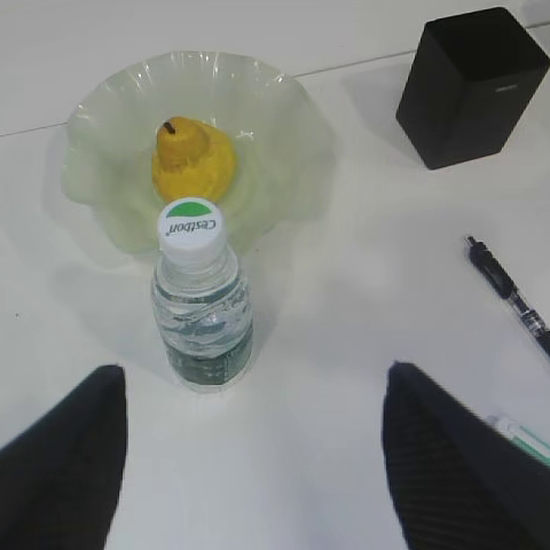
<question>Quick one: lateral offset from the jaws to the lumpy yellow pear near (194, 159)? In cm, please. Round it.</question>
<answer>Left by 4 cm</answer>
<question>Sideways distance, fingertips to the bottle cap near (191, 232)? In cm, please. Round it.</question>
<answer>Left by 3 cm</answer>
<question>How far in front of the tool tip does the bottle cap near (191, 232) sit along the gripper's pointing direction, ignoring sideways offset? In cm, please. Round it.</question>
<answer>14 cm</answer>
